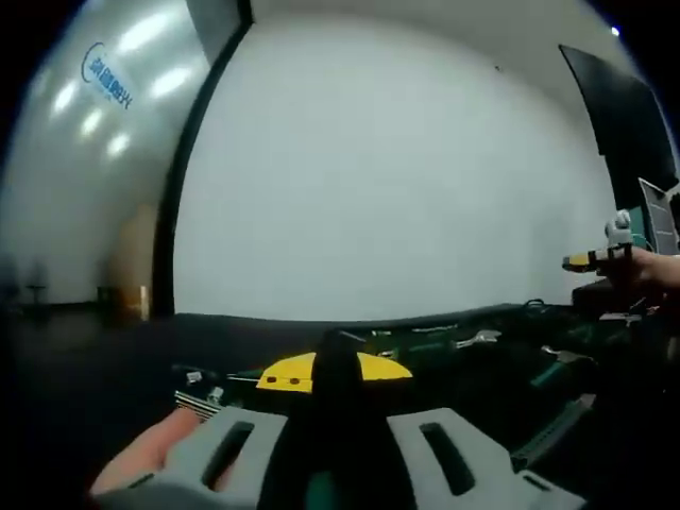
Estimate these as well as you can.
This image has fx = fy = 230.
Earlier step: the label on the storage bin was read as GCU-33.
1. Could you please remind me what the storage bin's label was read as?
The storage bin's label was read as GCU-33.
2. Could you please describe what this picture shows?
A fisheye view from a gripper with yellow tips shows a dark surface scattered with various items, a large pale wall behind it, a glossy panel with blue lettering on the left, and a hand at the right holding another device with a yellow tip.
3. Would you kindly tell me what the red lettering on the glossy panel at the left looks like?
The lettering is blue, not red.
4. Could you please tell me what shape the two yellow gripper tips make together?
Roughly a half-circle.
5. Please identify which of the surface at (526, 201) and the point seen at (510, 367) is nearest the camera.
the point seen at (510, 367)
